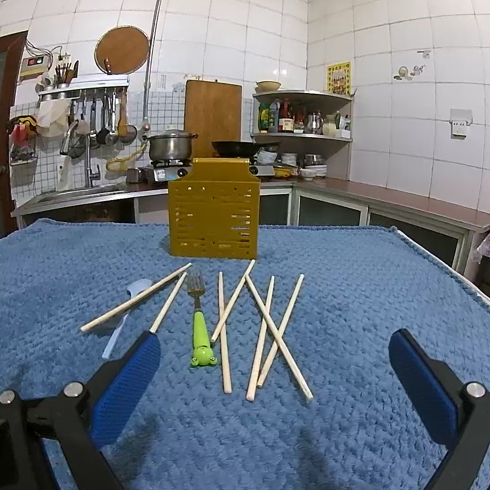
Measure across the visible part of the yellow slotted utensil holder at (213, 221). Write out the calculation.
Physical span ≈ 15.2 cm
Edges: (168, 207), (259, 209)
Span in the image = sqrt((259 - 168)^2 + (209 - 207)^2) = 91 px
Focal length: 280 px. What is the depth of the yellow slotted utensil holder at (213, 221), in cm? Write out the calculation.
Distance = focal length * physical span / span in the image = 280 * 15.2 / 91 = 46.8 cm
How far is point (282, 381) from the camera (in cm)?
21.7
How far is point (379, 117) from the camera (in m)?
1.65
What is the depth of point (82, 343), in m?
0.22
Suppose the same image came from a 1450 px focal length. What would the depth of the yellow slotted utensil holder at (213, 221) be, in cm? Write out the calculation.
Distance = focal length * physical span / span in the image = 1450 * 15.2 / 91 = 242.2 cm
